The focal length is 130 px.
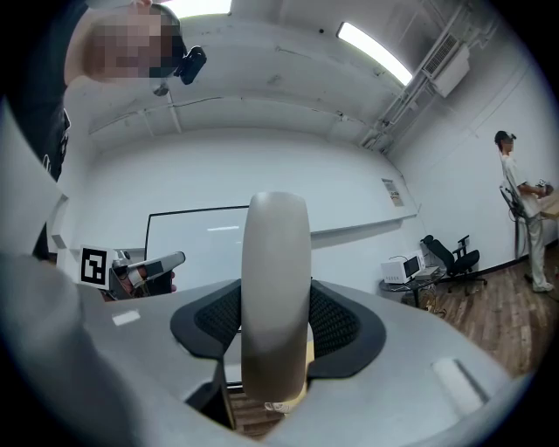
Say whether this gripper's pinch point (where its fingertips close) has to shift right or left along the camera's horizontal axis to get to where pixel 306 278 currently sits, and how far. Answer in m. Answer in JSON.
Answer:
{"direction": "right", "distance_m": 0.026}

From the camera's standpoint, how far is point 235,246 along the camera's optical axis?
92.1 centimetres

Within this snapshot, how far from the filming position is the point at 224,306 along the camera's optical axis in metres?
0.07

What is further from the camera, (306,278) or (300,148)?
(300,148)

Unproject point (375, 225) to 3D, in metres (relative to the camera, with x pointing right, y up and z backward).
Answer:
(1.431, -0.080, -1.718)

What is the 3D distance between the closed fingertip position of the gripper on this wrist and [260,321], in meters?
0.04

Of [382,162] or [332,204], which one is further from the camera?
[382,162]

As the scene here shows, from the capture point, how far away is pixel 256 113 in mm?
1636

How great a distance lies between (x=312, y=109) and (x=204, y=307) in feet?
7.28

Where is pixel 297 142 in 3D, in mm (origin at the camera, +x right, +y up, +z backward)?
(277, 1180, -1829)

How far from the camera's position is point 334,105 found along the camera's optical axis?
1702mm

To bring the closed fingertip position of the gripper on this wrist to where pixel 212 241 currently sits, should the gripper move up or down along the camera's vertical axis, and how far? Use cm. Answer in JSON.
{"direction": "down", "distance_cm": 10.1}

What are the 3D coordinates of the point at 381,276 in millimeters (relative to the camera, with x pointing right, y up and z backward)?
(1341, -737, -1406)

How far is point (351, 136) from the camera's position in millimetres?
2142

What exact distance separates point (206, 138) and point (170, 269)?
1937 millimetres

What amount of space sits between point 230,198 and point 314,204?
0.88 meters

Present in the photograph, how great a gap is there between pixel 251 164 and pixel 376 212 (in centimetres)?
177.3

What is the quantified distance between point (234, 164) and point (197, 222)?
2.600 ft

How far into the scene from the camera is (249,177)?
1.35m

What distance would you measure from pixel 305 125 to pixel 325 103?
1.685 feet

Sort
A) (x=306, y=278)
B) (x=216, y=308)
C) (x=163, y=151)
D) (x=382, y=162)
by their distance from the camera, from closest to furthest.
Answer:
(x=216, y=308), (x=306, y=278), (x=163, y=151), (x=382, y=162)

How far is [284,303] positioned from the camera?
7.8cm

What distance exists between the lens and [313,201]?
55.87 inches

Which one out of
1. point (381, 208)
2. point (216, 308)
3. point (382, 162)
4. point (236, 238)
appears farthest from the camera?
point (382, 162)

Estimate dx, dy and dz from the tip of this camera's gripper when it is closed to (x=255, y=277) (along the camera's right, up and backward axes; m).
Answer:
(-0.009, 0.015, 0.023)

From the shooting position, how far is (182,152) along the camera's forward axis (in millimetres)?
1303

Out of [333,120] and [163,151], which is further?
[333,120]
